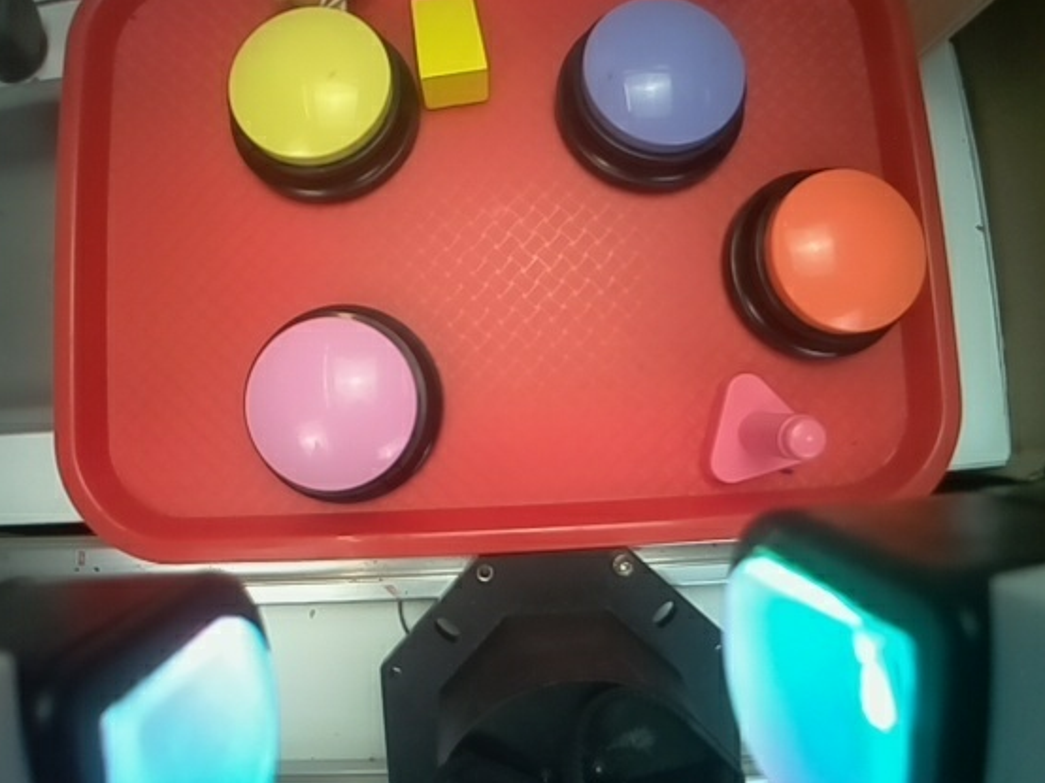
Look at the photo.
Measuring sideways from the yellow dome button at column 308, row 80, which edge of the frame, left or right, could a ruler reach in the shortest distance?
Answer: left
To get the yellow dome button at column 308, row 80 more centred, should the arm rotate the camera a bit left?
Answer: yes
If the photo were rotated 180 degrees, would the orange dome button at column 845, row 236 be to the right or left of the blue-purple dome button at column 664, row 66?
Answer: left
